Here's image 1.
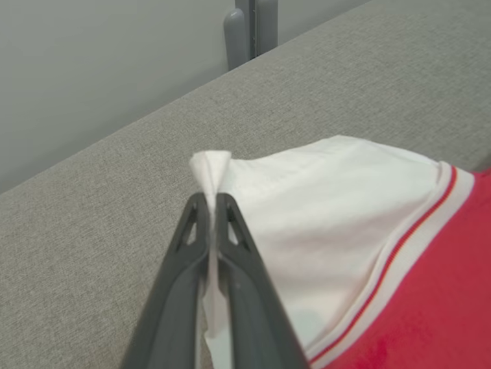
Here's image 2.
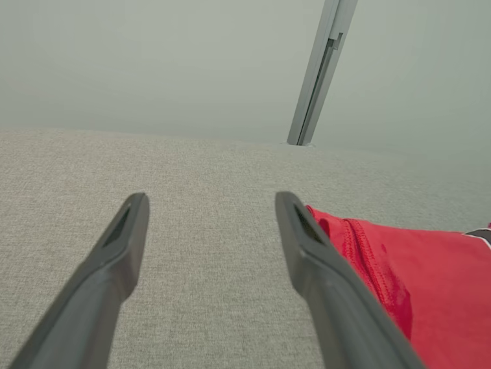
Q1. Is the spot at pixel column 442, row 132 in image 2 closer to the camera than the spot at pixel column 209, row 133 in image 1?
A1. No

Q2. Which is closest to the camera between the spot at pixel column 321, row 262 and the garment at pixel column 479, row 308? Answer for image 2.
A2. spot at pixel column 321, row 262

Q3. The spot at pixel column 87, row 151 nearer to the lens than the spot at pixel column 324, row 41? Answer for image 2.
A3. Yes

